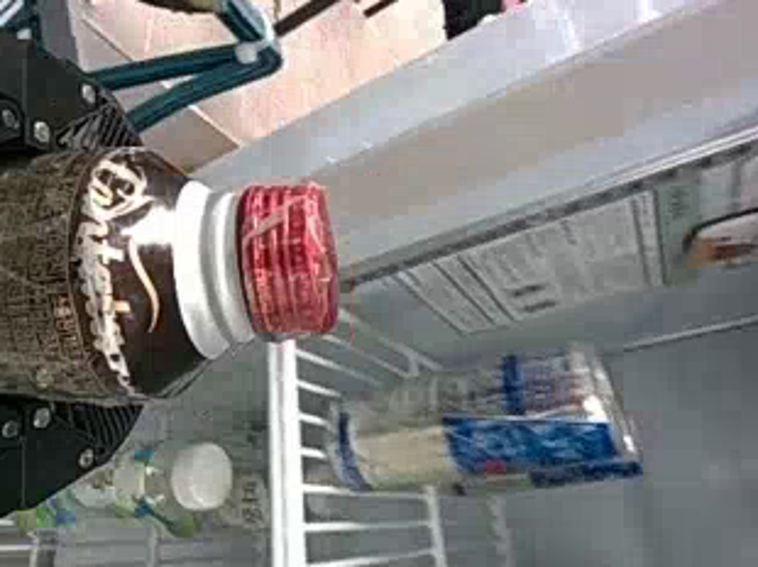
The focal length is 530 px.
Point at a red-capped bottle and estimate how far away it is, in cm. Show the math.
Location: (84, 272)
Edges: (111, 150), (111, 402)
Apparent size = 402 - 150 = 252 px
True size ~ 5.8 cm
Depth = focal length * true size / apparent size = 530 * 5.8 / 252 = 12.2 cm
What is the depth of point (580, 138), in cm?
22.4
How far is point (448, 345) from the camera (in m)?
0.431
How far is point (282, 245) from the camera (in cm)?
12.2
